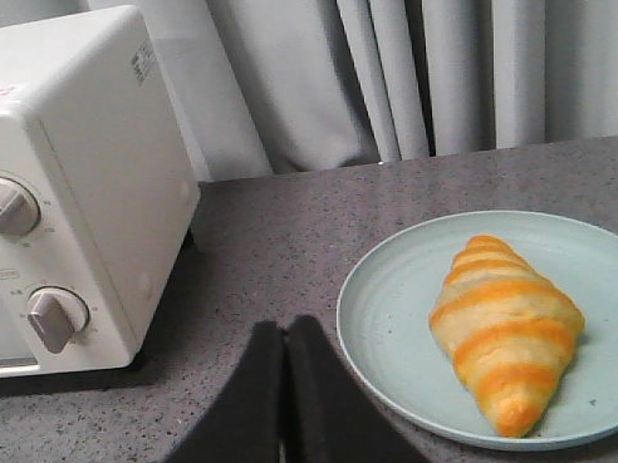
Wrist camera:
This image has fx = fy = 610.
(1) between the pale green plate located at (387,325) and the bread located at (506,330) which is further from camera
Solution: the pale green plate
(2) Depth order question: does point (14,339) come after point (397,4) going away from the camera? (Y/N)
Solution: N
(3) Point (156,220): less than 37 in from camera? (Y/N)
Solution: Y
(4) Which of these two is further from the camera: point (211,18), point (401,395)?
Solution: point (211,18)
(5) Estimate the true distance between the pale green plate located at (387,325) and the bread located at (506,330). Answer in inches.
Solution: 3.7 in
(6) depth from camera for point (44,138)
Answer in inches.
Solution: 12.2 in
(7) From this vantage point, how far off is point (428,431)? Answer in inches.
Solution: 13.5 in
